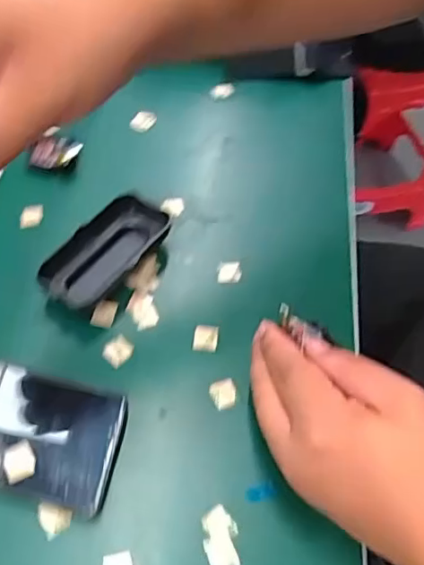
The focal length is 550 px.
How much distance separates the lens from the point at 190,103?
0.545m

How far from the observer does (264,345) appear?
0.331 m

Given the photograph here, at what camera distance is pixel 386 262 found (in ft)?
2.169

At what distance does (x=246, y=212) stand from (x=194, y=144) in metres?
0.094

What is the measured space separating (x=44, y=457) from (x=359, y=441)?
0.172 metres

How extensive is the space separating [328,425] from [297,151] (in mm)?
375

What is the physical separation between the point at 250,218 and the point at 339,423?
35.6 cm

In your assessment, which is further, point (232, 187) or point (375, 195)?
point (375, 195)

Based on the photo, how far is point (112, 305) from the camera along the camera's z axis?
1.286 feet

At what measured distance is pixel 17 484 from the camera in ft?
0.976

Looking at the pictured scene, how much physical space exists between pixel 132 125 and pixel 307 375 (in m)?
0.318

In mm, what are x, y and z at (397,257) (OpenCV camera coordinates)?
(199, -26, 668)

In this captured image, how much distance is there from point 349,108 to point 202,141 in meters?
0.148

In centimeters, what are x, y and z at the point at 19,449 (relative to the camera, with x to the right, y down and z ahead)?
(-11.5, 10.0, 30.8)

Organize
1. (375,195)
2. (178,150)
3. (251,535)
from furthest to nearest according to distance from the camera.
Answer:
(375,195) > (178,150) > (251,535)

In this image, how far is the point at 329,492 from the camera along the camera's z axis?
0.277 metres

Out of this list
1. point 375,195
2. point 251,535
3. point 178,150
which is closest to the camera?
point 251,535

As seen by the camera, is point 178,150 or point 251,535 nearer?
point 251,535

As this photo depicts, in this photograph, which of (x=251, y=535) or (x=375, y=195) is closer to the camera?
(x=251, y=535)

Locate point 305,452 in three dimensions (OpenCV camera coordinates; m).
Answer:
(0.042, 0.083, 0.276)

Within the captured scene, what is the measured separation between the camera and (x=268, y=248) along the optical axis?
2.004ft

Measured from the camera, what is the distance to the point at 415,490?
0.269m

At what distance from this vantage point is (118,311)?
39.2 centimetres
